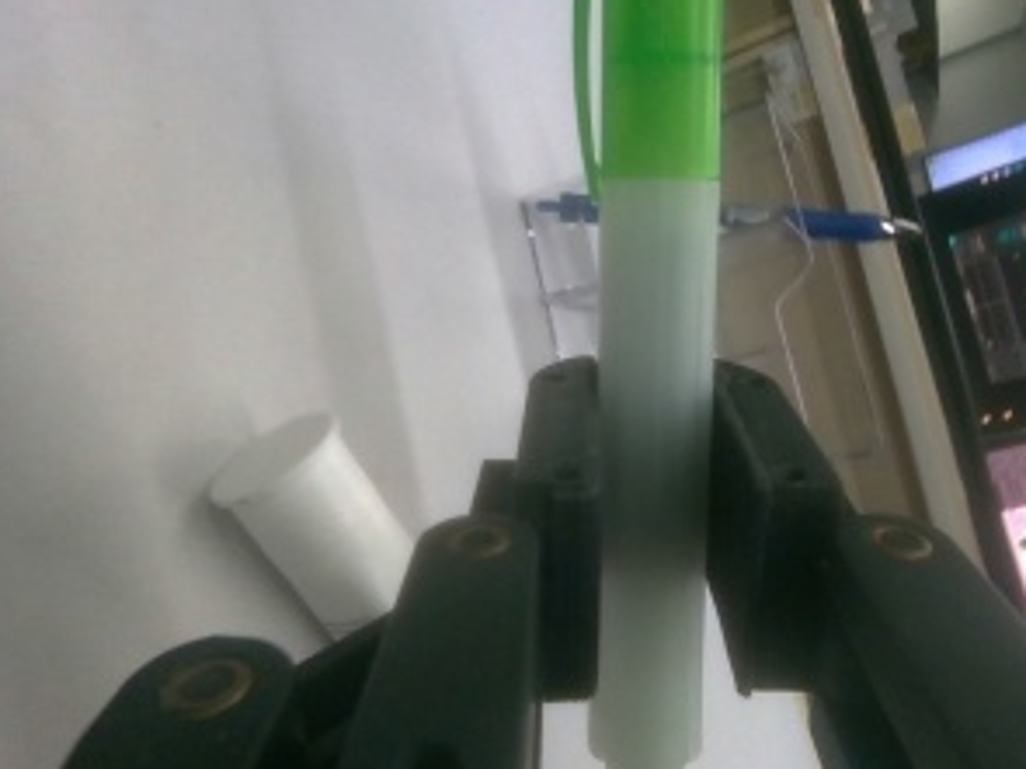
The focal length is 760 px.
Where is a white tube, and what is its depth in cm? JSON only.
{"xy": [290, 485], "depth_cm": 13.7}
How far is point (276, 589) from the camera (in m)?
0.155
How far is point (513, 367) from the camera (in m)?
0.259
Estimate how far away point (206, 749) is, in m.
0.050
